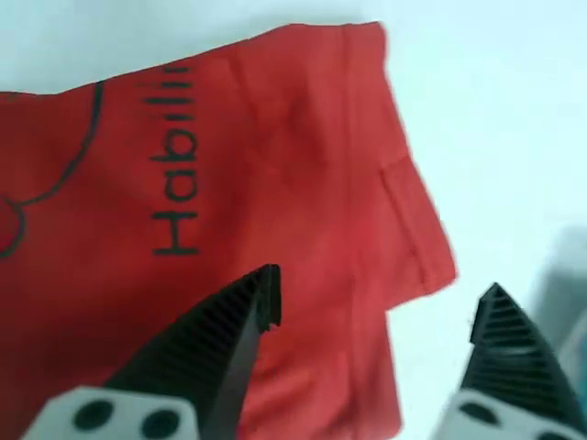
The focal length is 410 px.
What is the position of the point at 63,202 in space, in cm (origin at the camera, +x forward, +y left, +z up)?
(16.7, 9.7, 0.7)

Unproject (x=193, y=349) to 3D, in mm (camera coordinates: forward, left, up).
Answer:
(94, 25, -29)

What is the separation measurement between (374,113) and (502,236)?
7.9cm

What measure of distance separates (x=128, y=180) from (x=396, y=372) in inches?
5.59

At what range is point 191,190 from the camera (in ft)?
0.557

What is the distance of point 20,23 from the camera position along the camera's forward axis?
173 mm

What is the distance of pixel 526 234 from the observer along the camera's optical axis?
185 mm

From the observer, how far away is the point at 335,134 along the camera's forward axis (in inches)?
6.81

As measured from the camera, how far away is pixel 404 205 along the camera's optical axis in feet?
0.586

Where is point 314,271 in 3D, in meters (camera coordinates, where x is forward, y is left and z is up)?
(0.172, -0.004, -0.021)

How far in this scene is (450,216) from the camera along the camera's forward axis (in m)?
0.184

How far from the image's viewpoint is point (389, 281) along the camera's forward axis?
179 mm

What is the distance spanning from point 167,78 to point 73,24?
0.046 meters

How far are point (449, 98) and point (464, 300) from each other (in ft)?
0.294

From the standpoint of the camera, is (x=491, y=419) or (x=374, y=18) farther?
(x=374, y=18)

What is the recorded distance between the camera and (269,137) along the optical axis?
0.573 ft

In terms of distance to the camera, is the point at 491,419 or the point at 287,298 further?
the point at 287,298

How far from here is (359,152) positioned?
176 millimetres

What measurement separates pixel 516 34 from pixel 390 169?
0.082 m

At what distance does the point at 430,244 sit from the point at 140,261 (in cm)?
12.2
